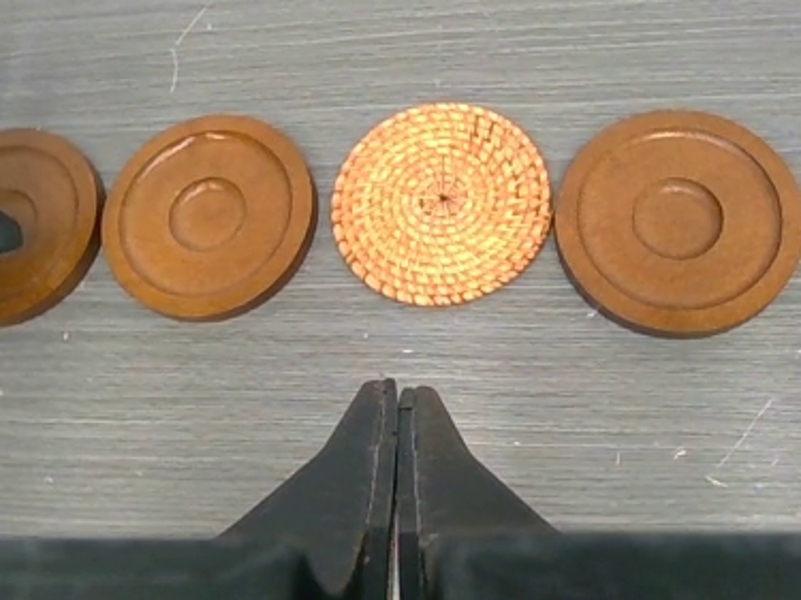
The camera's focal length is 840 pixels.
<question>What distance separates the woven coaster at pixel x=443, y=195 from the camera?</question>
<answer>0.404m</answer>
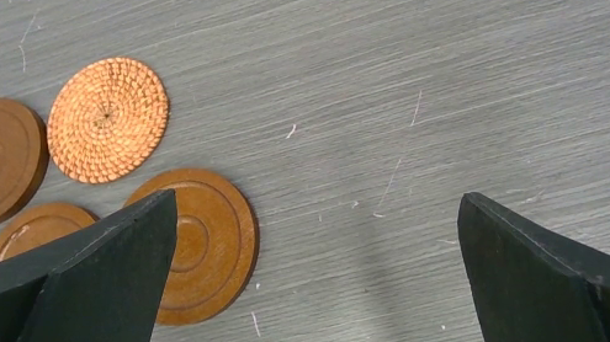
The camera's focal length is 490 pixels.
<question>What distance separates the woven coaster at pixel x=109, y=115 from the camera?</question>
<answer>0.388m</answer>
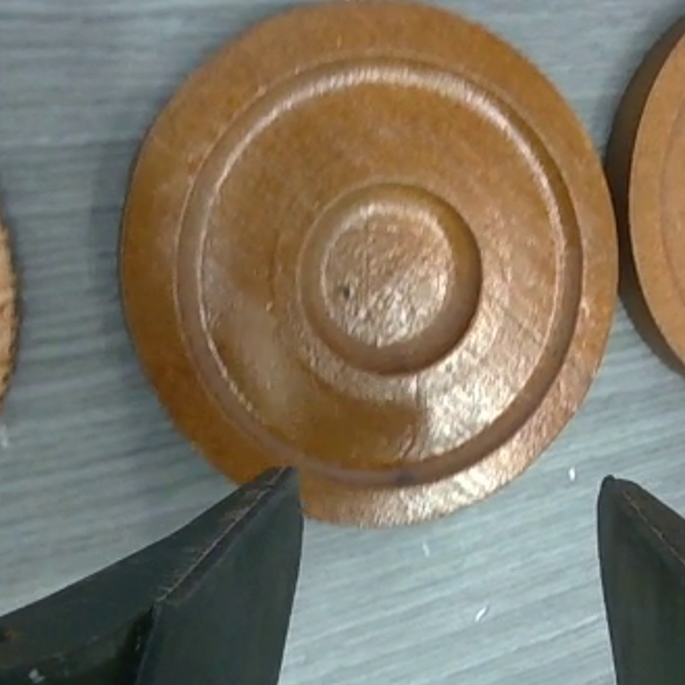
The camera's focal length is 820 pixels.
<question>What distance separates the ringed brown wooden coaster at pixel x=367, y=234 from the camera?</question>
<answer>0.170m</answer>
